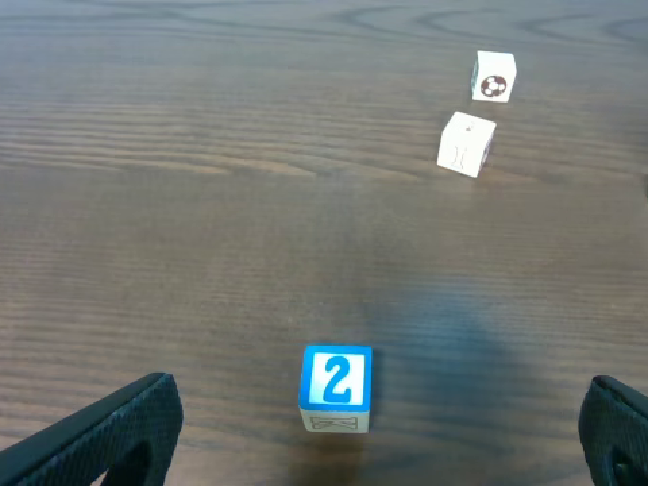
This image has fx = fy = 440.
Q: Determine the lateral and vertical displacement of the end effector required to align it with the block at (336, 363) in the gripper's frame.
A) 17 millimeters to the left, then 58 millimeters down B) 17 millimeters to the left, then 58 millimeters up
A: A
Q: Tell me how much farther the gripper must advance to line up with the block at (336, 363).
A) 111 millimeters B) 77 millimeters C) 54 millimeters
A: B
